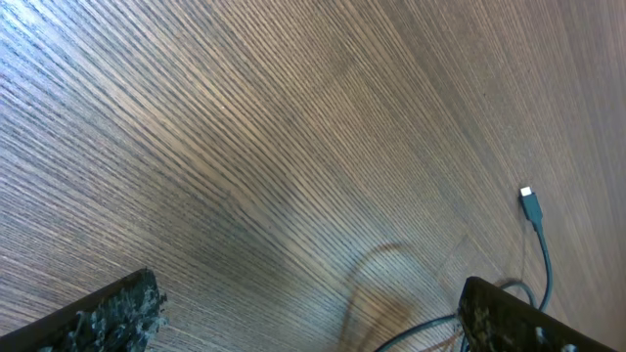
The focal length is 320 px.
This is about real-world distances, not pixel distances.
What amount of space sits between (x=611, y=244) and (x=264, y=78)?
503 millimetres

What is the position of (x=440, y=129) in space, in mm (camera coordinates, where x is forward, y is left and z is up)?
(209, -84, 32)

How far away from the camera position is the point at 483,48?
0.216 m

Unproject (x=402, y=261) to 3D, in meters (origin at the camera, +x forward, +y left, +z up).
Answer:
(0.215, -0.060, -0.057)

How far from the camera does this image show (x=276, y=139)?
0.503 ft

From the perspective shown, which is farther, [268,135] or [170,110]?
[268,135]

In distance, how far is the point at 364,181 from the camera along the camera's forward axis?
7.30 inches

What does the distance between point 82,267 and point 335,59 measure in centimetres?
14.4

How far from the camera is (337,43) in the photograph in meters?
0.160

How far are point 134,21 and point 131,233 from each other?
0.083 m

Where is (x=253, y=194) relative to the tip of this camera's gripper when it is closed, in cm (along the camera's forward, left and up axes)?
(5.8, 2.8, 2.6)

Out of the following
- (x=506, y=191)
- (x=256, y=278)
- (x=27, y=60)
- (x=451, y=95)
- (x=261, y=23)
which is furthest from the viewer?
(x=506, y=191)

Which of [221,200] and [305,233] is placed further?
[305,233]

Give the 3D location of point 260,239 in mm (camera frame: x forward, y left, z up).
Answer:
(159, 27, -31)

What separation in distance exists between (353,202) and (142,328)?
12.3cm

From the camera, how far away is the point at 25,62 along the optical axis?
0.105m

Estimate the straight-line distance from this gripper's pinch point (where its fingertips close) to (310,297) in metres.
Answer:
0.094

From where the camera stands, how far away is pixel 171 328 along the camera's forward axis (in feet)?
0.477

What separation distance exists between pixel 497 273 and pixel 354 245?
0.171 metres

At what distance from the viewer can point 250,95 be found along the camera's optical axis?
14.4 centimetres

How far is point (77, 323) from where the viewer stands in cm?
6.4

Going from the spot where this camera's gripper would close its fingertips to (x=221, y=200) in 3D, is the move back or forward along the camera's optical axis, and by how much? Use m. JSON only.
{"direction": "forward", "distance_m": 0.051}

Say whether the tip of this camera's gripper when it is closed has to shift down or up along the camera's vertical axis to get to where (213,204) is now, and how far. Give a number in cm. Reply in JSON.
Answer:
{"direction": "up", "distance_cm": 2.1}

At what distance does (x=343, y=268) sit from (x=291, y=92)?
4.19 inches

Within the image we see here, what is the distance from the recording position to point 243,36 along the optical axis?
5.40 inches

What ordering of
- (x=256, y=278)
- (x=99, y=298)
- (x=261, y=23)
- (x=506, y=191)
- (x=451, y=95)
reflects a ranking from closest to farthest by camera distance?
(x=99, y=298) < (x=261, y=23) < (x=256, y=278) < (x=451, y=95) < (x=506, y=191)

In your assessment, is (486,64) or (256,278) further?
(486,64)
